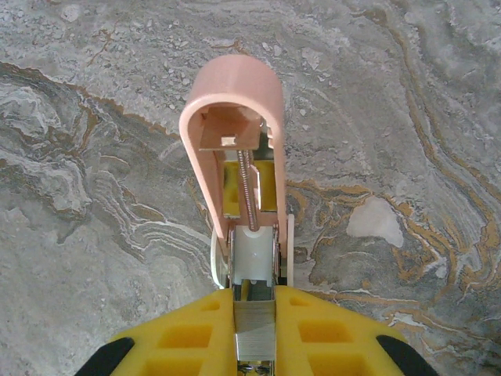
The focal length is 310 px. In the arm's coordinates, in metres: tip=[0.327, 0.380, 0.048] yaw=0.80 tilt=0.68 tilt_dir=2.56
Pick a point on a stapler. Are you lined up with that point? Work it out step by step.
Stapler: at (232, 94)
Going straight down, the gripper lands at: (256, 302)
Gap right in the image ≈ 0.003 m
Gap up in the image ≈ 0.044 m
Image right, in the arm's axes = (cos(yaw), sin(yaw)) = (cos(0.80), sin(0.80)) = (0.697, 0.717)
Image up, in the arm's axes = (-sin(yaw), cos(yaw)) = (-0.717, 0.697)
Move = gap right × image right + gap up × image up = 0.003 × (0.697, 0.717) + 0.044 × (-0.717, 0.697) = (-0.029, 0.033) m
Goal = tip + move = (0.327, 0.380) + (-0.029, 0.033) = (0.298, 0.413) m
Length of the move = √((-0.029)² + 0.033²) = 0.044 m
Lined up (within 0.02 m)? 0.044 ≥ 0.02, so no
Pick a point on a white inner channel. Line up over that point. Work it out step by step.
White inner channel: at (254, 258)
Going straight down, the gripper lands at: (256, 302)
Gap right in the image ≈ -0.001 m
Gap up in the image ≈ 0.013 m
Image right, in the arm's axes = (cos(yaw), sin(yaw)) = (cos(0.80), sin(0.80)) = (0.697, 0.717)
Image up, in the arm's axes = (-sin(yaw), cos(yaw)) = (-0.717, 0.697)
Move = gap right × image right + gap up × image up = -0.001 × (0.697, 0.717) + 0.013 × (-0.717, 0.697) = (-0.010, 0.008) m
Goal = tip + move = (0.327, 0.380) + (-0.010, 0.008) = (0.317, 0.388) m
Length of the move = √((-0.010)² + 0.008²) = 0.013 m
Lined up already (within 0.02 m)? 0.013 < 0.02, so yes
